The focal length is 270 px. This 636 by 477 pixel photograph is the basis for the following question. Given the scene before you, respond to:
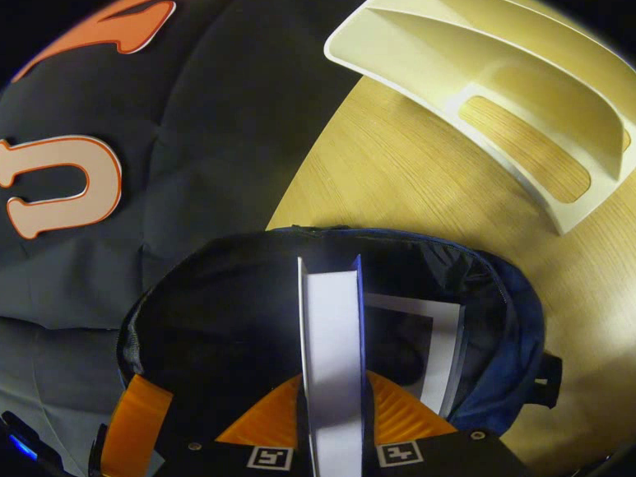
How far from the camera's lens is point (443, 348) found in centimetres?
20.8

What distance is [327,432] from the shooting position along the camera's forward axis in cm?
10.3

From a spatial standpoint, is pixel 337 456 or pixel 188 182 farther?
pixel 188 182

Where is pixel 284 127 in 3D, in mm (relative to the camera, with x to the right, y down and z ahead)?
(-63, -236, 450)

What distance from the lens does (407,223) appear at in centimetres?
32.4

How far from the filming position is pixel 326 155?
48.7 cm

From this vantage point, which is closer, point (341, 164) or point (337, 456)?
point (337, 456)

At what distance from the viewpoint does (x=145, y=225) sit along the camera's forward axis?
0.49 meters

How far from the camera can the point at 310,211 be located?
1.716 ft

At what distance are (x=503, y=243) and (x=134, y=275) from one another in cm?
74.0

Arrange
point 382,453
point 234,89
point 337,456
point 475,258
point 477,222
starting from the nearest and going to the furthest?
point 382,453 → point 337,456 → point 475,258 → point 477,222 → point 234,89

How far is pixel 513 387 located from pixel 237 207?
61.1 cm

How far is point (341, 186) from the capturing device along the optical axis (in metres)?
0.45

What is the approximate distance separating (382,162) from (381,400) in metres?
0.35

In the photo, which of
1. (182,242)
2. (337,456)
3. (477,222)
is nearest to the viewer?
(337,456)

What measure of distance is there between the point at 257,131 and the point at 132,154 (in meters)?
0.23

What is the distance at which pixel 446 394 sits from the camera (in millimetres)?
192

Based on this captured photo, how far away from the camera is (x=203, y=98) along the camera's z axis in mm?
329

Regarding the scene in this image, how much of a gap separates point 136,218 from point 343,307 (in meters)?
0.53

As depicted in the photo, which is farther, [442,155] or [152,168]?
[152,168]

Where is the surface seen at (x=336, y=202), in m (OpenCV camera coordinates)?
(0.031, -0.071, 0.454)

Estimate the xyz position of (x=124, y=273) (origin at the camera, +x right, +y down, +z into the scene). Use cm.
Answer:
(-49.0, 8.4, 52.9)

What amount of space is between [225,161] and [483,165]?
42.1 cm
